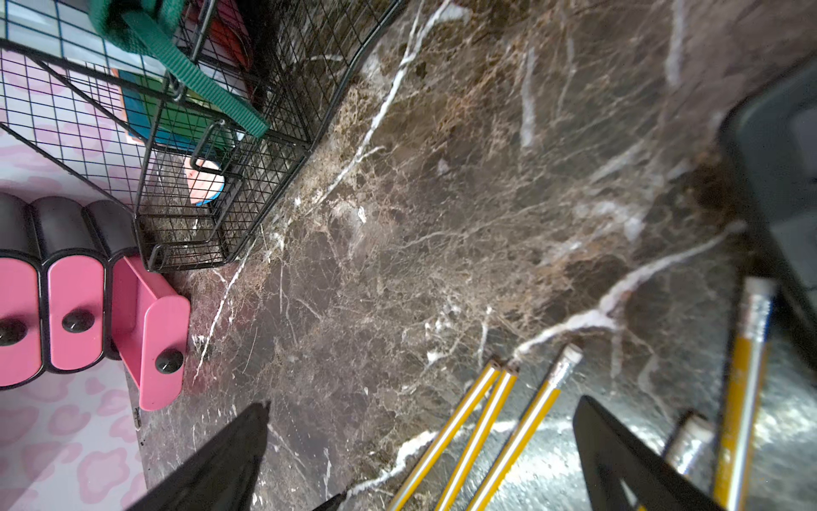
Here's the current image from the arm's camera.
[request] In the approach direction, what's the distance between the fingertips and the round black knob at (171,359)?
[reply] 9 in.
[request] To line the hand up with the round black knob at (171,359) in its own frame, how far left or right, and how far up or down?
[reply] Left 13 in, down 8 in.
